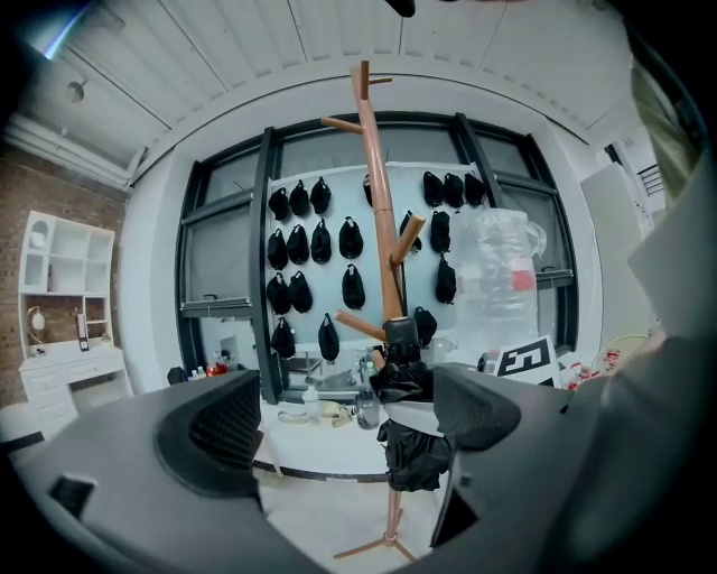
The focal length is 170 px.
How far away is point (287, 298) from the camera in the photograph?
103.2cm

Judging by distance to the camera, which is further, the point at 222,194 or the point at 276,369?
the point at 222,194

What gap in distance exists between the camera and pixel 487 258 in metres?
0.403

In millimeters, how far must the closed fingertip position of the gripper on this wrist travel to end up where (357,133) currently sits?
399

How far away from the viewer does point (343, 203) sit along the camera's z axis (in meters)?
1.086

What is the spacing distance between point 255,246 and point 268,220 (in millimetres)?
225

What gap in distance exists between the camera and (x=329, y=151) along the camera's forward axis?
116.7cm

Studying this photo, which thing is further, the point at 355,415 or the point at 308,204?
the point at 308,204

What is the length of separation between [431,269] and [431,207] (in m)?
0.431

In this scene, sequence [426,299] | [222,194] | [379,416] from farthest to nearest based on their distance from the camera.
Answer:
[222,194] → [426,299] → [379,416]

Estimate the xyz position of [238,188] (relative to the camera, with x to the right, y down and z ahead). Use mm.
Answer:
(-1070, -898, 1226)

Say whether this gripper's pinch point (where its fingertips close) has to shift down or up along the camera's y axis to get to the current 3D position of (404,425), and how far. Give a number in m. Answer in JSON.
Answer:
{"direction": "down", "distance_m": 0.103}

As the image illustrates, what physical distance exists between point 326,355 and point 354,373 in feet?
0.827

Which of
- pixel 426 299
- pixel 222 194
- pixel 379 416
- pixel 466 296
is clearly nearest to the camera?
pixel 466 296

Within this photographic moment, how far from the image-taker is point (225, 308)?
103.4 cm

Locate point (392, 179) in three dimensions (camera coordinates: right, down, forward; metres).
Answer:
(0.262, -0.761, 1.062)

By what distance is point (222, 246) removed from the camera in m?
1.113

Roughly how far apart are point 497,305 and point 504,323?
0.177ft

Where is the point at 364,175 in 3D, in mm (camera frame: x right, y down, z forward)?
(65, -802, 1078)

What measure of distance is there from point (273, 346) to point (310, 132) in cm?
177.3

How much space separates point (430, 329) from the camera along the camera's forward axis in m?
0.937

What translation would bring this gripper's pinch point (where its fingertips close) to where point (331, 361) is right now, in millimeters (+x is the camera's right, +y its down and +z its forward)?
(-176, 456, 984)

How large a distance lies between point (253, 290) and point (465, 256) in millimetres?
1131

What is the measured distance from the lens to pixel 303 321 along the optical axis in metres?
1.083

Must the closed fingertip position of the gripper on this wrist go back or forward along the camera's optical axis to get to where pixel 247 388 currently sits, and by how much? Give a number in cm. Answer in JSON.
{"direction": "back", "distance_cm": 4.4}

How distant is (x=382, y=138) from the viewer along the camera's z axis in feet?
3.760

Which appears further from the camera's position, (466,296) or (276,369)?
(276,369)
